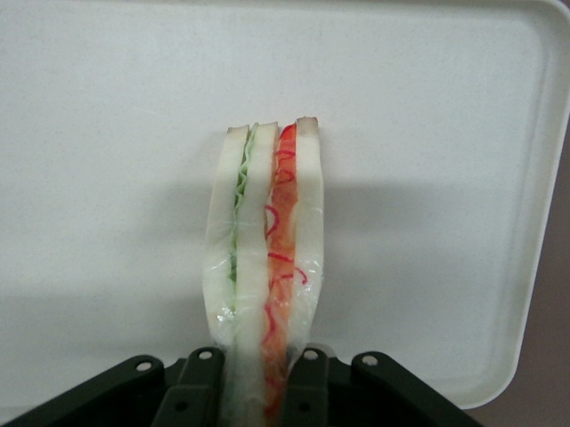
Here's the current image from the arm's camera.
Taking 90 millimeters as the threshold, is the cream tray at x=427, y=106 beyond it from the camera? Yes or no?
yes
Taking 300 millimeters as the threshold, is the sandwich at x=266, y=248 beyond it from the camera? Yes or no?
no
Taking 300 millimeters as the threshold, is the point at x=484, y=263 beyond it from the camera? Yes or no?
no
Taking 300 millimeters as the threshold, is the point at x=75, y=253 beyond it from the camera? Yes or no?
no
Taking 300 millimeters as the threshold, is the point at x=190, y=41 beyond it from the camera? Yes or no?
no
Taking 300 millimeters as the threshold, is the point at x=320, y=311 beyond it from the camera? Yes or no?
no
